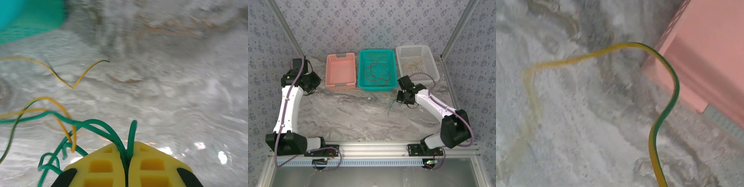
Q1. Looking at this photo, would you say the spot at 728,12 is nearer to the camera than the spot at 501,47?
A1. no

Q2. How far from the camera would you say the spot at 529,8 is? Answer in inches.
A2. 12.3 inches

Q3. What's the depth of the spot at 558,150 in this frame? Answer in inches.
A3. 12.3 inches

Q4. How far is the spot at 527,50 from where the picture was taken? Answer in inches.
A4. 12.2 inches

